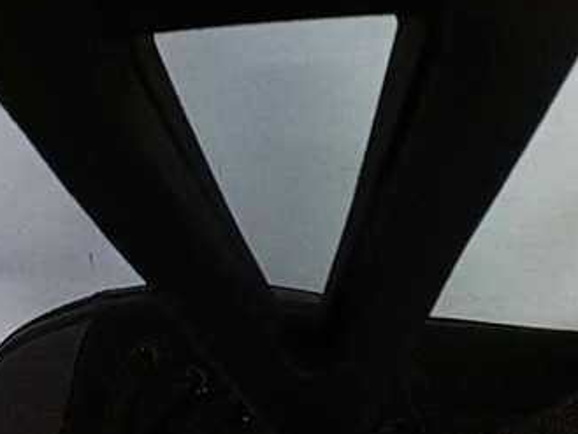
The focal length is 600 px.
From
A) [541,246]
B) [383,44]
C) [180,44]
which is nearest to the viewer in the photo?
[541,246]

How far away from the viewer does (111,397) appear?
151 mm

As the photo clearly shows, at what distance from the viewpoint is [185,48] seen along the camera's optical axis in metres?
0.24

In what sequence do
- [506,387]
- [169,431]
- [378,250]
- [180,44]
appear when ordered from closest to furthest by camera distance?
[378,250] < [506,387] < [169,431] < [180,44]

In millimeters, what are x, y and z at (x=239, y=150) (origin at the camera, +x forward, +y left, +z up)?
(215, 18, 24)

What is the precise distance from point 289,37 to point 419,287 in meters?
0.17

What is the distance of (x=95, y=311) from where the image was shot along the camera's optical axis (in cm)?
17.3

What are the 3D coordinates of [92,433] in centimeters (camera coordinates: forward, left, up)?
(14.9, 5.3, -5.8)

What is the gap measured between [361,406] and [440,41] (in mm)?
52

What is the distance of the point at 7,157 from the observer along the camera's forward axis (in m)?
0.27

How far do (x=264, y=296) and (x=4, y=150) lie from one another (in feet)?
0.79

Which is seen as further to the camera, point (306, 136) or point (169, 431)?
point (306, 136)

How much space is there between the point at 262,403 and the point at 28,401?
11.6 centimetres

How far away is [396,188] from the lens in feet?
0.22

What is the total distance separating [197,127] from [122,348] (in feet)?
0.32

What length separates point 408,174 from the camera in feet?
0.21

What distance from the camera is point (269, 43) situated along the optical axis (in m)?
0.22

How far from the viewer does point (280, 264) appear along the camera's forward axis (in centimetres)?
19.5

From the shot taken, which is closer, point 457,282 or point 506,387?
point 506,387

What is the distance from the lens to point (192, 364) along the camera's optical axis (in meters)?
0.16

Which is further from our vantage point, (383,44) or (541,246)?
(383,44)

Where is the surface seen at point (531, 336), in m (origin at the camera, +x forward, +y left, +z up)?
(0.130, -0.056, -0.029)
